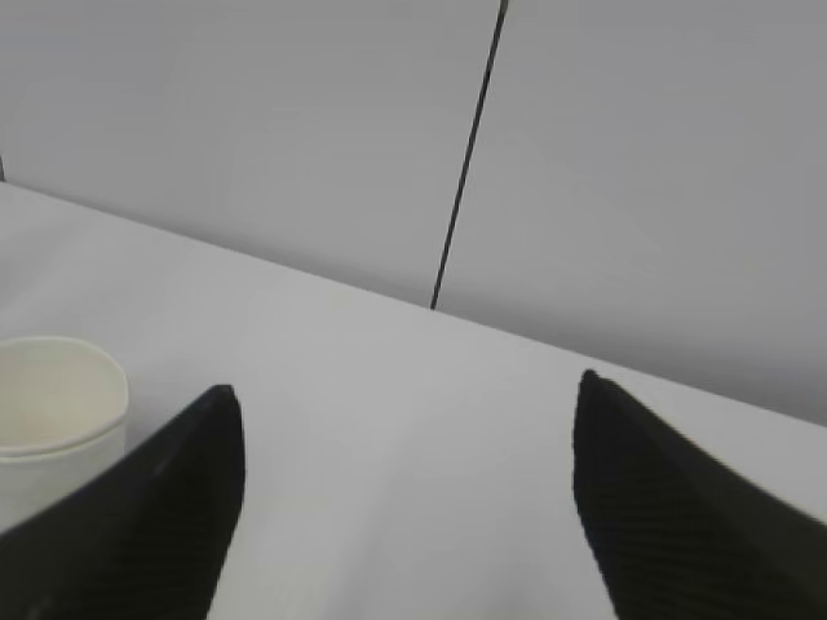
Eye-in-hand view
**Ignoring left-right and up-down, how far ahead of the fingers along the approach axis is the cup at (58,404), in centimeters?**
16.1 cm in the pointing direction.

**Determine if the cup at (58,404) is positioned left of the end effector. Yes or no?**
Yes.

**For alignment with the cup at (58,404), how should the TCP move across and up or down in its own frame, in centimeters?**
Move the gripper 16.6 cm to the left and 10.6 cm down.

